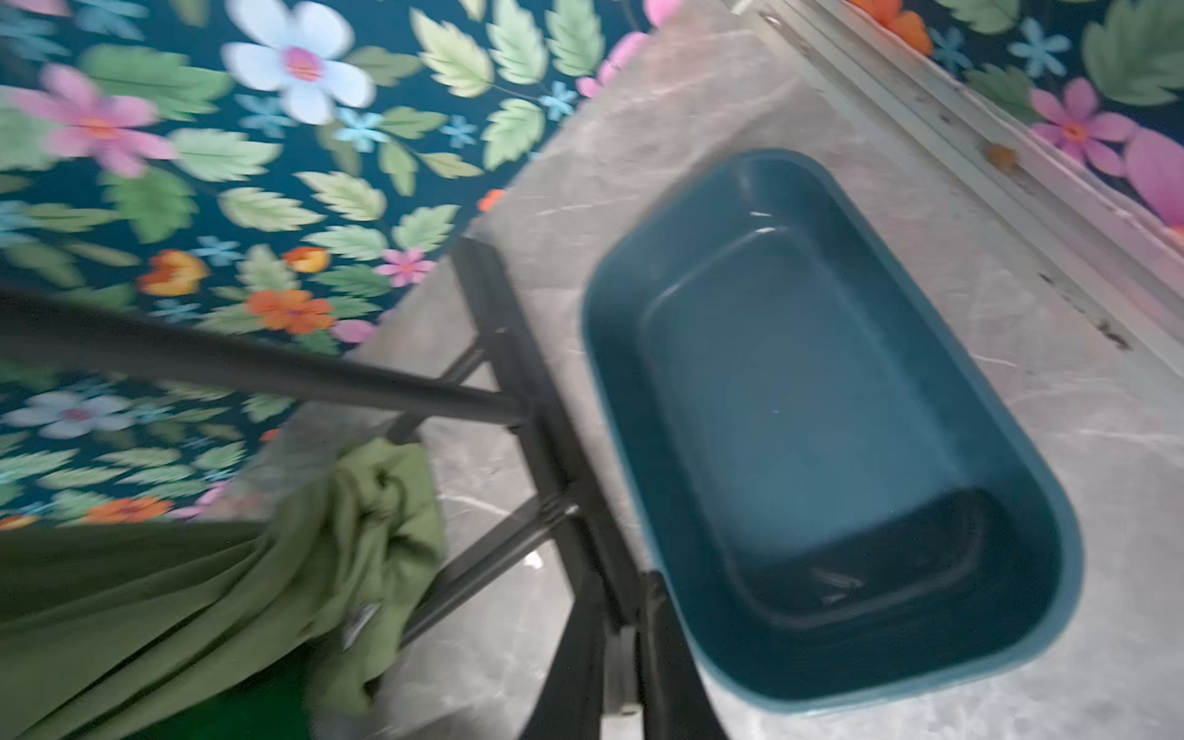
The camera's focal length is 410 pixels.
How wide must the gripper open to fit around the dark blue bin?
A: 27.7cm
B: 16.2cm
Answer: B
